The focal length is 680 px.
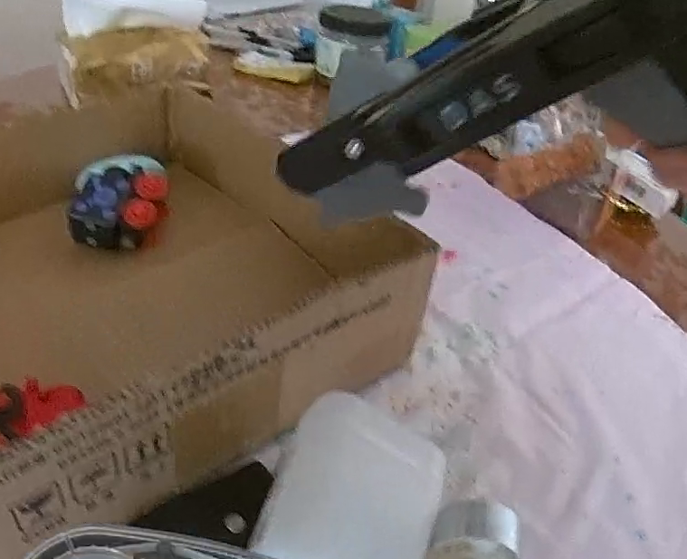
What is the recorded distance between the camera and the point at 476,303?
0.421 meters

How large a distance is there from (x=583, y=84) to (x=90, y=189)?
0.303 meters

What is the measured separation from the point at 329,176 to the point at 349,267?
0.175 metres

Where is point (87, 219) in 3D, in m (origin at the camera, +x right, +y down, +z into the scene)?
(-0.143, -0.037, 0.364)

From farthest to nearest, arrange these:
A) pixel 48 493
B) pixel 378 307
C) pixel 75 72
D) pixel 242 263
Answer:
1. pixel 75 72
2. pixel 242 263
3. pixel 378 307
4. pixel 48 493

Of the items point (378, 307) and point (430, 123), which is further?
point (378, 307)

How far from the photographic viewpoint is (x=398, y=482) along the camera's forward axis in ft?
0.824

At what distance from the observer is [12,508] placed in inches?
7.97

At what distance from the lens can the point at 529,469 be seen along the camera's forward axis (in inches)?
12.70

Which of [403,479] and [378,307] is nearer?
[403,479]

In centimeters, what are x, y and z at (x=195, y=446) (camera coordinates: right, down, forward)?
(-6.0, 6.7, 26.3)

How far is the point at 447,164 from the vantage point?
0.571 meters

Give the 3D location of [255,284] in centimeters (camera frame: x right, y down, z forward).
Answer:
(-4.9, 0.3, 37.8)

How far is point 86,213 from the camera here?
36.6cm

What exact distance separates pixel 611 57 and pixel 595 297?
328mm

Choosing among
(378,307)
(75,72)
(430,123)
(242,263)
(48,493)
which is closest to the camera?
(430,123)

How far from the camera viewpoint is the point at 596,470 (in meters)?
0.330

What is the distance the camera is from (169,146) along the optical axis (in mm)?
480

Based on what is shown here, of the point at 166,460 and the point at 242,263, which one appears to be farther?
the point at 242,263

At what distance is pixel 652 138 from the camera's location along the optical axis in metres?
0.186

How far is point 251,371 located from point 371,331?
7.3cm

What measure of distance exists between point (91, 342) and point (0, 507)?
0.140 m
